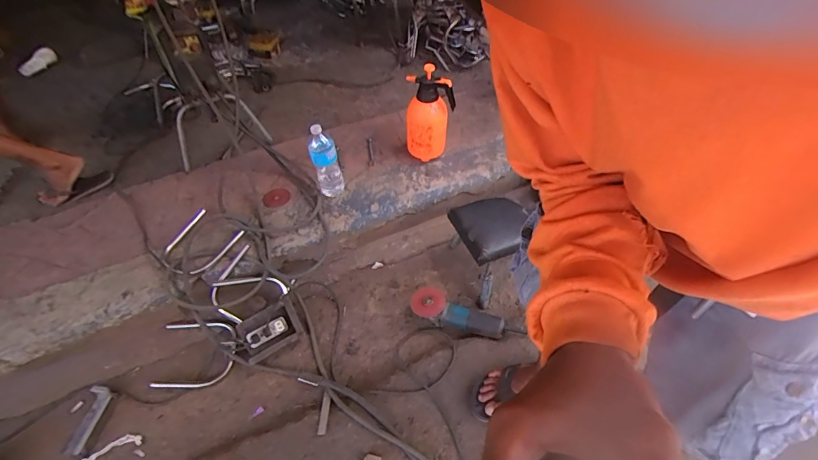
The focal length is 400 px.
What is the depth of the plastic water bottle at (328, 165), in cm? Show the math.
Edge pixels: (314, 124), (335, 196)
Physical size ≈ 22.8 cm
Apparent size = sqrt((335 - 314)^2 + (196 - 124)^2) = 75 px
Depth = focal length * physical size / apparent size = 400 * 22.8 / 75 = 121.6 cm
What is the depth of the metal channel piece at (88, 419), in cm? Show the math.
Edge pixels: (103, 385), (75, 457)
Physical size ≈ 19.4 cm
Apparent size = sqrt((103 - 75)^2 + (457 - 385)^2) = 77 px
Depth = focal length * physical size / apparent size = 400 * 19.4 / 77 = 100.8 cm
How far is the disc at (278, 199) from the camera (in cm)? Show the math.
Edge pixels: (262, 203), (290, 194)
Physical size ≈ 9.7 cm
Apparent size = sqrt((290 - 262)^2 + (203 - 194)^2) = 29 px
Depth = focal length * physical size / apparent size = 400 * 9.7 / 29 = 133.8 cm
